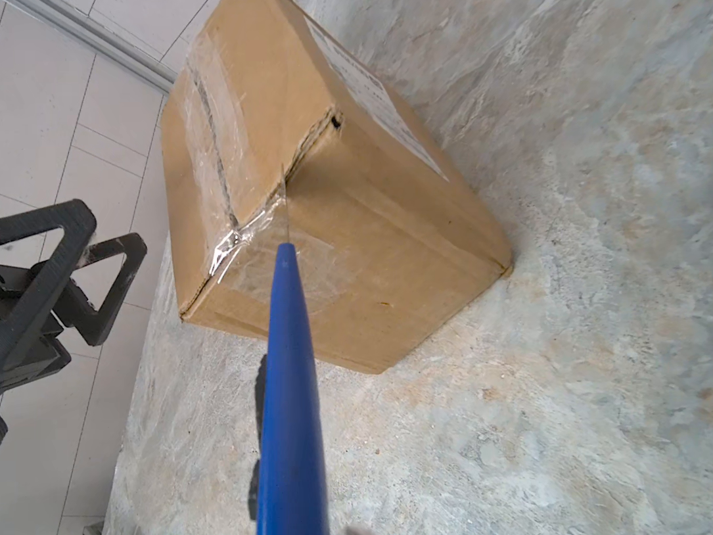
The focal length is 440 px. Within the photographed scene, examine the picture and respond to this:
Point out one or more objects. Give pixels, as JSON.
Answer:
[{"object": "white shipping label", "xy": [375, 91]}]

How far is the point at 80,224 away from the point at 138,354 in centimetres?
58.8

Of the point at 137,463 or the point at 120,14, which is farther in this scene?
the point at 120,14

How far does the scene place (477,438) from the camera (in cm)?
26.2

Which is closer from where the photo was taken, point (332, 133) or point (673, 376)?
point (332, 133)

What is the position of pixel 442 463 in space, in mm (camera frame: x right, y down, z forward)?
(50, 113, 270)

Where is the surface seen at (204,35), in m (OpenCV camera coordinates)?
(-0.103, -0.140, 0.294)

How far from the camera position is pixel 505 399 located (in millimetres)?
260

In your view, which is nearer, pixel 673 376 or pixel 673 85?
pixel 673 376

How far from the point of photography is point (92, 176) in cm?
70.2

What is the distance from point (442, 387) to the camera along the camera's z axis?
287 millimetres

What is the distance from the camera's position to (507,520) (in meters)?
0.237

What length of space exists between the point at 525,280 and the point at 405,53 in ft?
0.776

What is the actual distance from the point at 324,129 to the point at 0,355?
0.170 meters

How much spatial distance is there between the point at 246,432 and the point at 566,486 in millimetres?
282

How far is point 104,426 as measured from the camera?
2.157 feet

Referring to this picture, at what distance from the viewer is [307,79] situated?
20.1 cm

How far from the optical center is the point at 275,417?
89 mm
